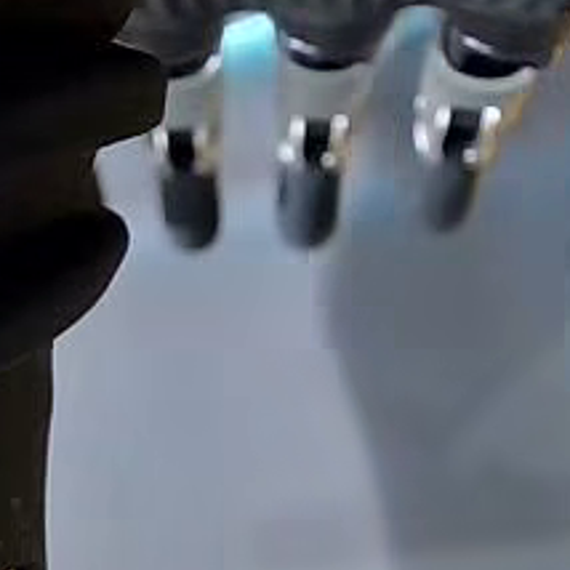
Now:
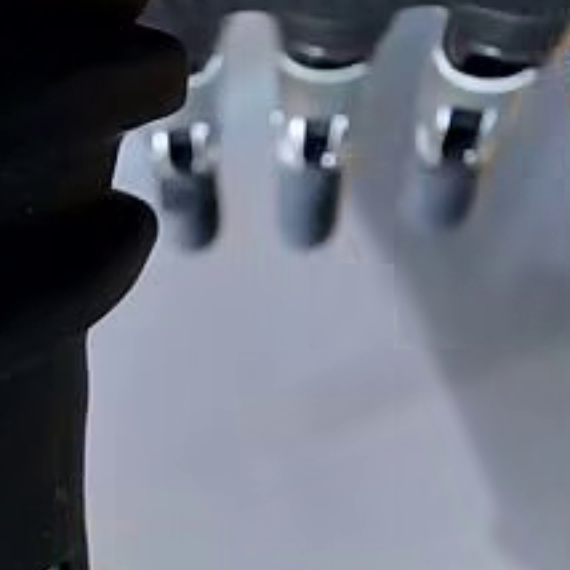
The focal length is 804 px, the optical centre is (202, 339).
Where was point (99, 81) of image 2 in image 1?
on the gripper
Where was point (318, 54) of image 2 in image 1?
on the gripper
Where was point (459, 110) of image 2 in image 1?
on the gripper
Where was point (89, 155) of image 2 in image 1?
on the gripper
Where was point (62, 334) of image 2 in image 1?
on the gripper
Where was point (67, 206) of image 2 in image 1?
on the gripper
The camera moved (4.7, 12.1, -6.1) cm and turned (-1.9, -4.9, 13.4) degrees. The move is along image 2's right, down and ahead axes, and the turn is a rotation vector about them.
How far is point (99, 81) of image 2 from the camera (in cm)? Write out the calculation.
In image 1: it moves with the camera, so can't triangulate
Estimated depth ≈ 6.2 cm
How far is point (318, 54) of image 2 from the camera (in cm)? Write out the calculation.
In image 1: it moves with the camera, so can't triangulate
Estimated depth ≈ 14.5 cm
